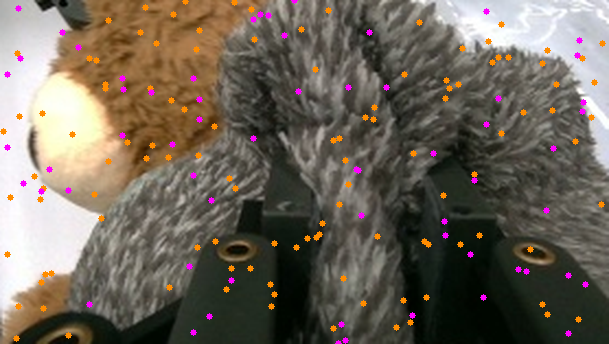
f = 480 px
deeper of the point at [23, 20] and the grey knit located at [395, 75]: the point at [23, 20]
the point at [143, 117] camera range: 17 centimetres
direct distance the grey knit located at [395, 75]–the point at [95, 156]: 13 centimetres
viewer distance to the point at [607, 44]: 28 centimetres
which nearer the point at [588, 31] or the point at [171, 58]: the point at [171, 58]
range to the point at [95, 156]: 17 centimetres
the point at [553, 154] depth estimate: 10 centimetres
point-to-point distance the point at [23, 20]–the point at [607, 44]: 39 centimetres
